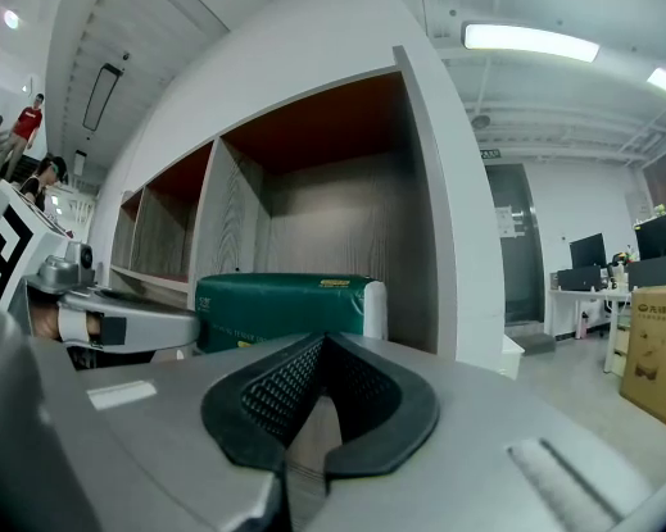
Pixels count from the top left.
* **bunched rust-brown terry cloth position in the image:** Not visible
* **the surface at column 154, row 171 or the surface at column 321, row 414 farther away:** The surface at column 154, row 171
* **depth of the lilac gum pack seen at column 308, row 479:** No lilac gum pack visible
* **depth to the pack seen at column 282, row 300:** 12.6 cm
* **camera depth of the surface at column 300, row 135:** 22.4 cm
